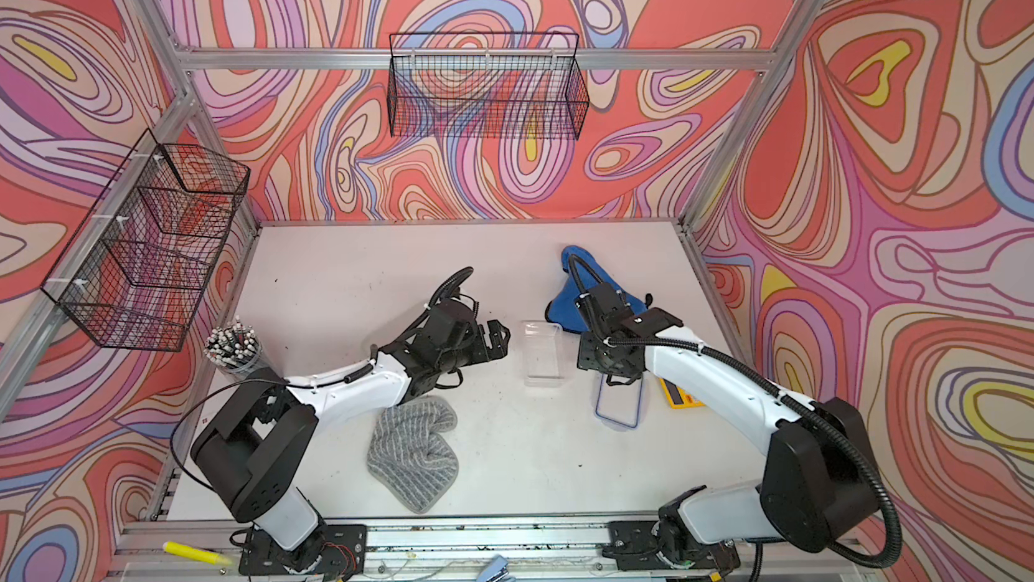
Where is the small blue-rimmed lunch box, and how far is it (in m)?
(616, 421), 0.882 m
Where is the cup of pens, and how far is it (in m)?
(240, 349), 0.781 m
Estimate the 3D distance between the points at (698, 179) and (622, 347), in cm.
74.9
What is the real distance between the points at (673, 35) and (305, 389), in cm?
93.4
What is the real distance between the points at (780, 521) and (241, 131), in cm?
114.3
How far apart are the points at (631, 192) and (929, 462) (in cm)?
75.9
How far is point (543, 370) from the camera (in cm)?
95.5
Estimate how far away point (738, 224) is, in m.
1.061
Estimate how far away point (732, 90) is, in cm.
97.4
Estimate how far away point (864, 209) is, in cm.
73.3
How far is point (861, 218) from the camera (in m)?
0.736
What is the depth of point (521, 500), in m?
0.805
